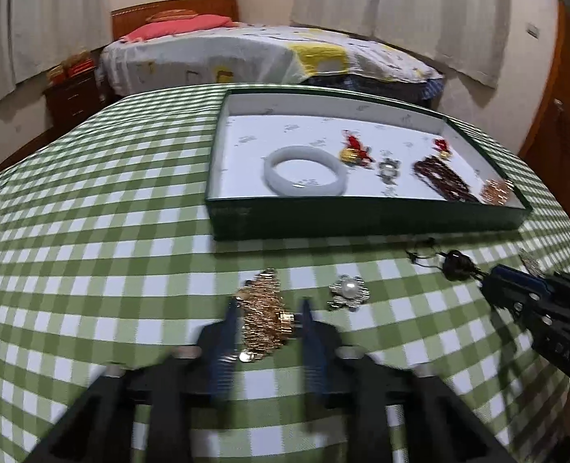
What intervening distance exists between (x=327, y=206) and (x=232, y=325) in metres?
0.08

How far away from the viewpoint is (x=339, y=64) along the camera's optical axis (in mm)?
565

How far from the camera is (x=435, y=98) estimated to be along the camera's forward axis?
1.35 metres

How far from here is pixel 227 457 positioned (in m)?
0.07

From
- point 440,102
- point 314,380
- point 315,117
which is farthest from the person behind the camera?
point 440,102

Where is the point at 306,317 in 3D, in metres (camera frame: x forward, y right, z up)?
(0.105, 0.010, -0.037)

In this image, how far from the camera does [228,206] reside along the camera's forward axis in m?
0.13

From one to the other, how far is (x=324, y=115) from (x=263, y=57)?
34.2 cm

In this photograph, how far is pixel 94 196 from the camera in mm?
177

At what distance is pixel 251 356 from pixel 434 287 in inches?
4.91

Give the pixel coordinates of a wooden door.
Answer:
[556,115]

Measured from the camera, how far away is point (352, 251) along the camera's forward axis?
6.29 inches

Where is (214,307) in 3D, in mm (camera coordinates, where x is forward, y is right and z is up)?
(125, -37, -40)

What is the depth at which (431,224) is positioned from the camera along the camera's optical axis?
0.17 metres

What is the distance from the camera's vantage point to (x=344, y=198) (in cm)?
13.8

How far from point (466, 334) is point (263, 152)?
224mm

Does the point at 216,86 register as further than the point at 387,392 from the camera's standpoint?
Yes

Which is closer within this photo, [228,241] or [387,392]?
[387,392]
